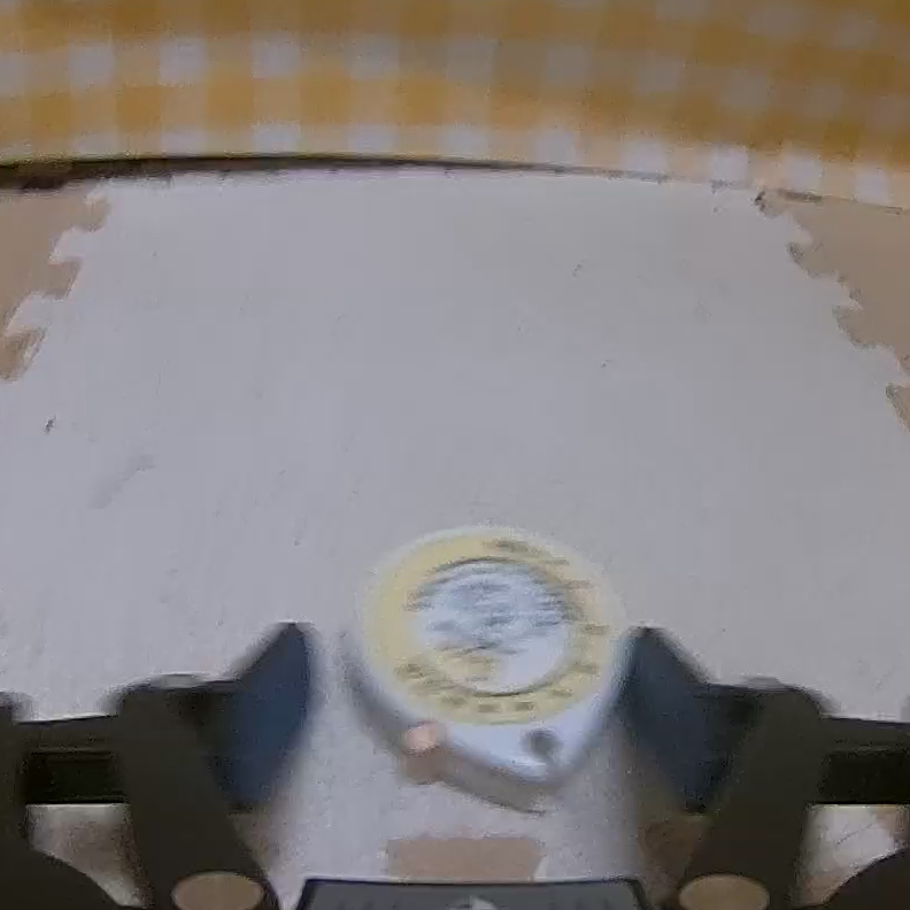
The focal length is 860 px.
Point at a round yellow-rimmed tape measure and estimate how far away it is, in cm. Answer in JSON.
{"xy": [487, 642], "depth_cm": 15.4}
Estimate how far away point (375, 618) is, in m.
0.157
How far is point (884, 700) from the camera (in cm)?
16.6
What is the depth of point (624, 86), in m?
0.329
